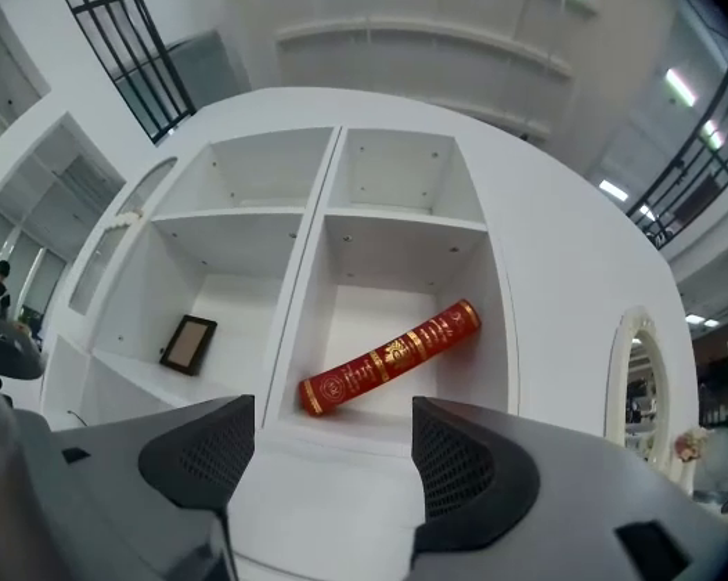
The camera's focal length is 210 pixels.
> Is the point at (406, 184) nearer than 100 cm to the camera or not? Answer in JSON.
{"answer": true}
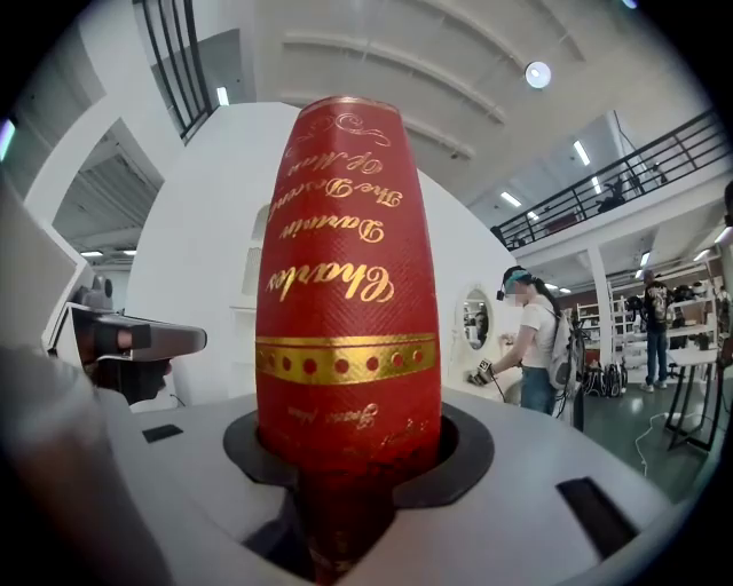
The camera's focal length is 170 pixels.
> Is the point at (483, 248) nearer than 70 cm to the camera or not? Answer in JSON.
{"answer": false}
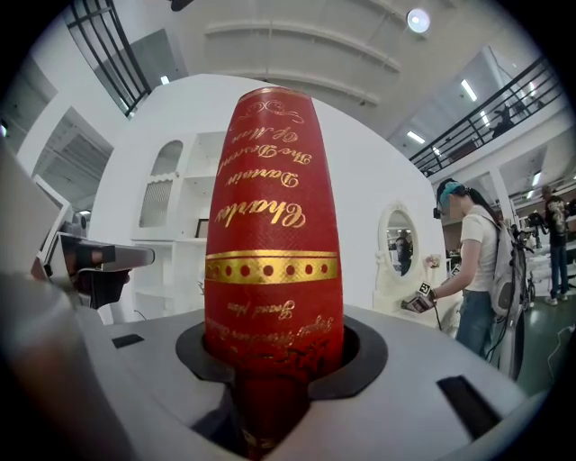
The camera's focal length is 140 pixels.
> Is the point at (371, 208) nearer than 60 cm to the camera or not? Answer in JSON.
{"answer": false}
